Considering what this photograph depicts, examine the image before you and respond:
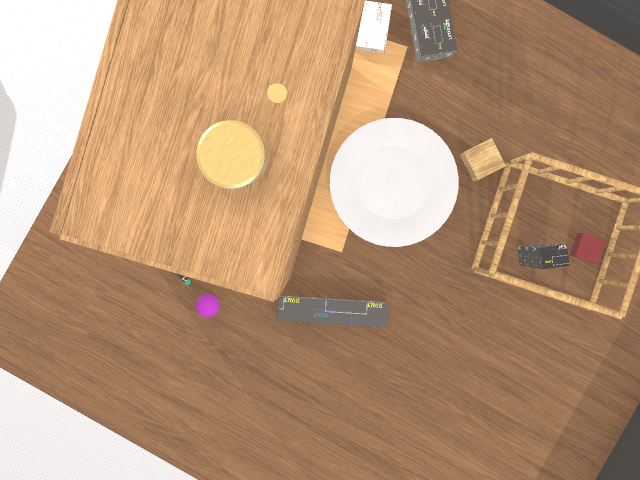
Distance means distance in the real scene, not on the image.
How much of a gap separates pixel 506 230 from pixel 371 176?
303mm

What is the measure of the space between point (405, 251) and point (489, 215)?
6.51 inches

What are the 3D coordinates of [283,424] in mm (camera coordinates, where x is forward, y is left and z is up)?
(1863, 67, -337)

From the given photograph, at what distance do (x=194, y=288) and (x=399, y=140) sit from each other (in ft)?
1.511

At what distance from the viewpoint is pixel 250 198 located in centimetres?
129.9

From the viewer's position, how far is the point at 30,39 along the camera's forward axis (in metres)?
2.575

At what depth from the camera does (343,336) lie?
1.862 metres

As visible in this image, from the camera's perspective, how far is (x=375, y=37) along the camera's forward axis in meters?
1.827

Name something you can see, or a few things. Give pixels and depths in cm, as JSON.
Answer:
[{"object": "cube", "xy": [482, 160], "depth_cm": 180.4}, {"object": "ball", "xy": [207, 305], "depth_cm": 181.9}]

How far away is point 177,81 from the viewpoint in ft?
4.256

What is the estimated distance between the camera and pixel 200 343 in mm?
1862

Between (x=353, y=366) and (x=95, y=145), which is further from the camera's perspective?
(x=353, y=366)

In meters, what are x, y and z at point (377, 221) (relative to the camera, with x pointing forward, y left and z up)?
(1.851, -0.104, 0.034)

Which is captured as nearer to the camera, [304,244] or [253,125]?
[253,125]

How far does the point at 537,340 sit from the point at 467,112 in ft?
1.429

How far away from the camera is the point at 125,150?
4.259 feet

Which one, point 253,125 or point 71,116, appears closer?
point 253,125

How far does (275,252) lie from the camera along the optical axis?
51.15 inches
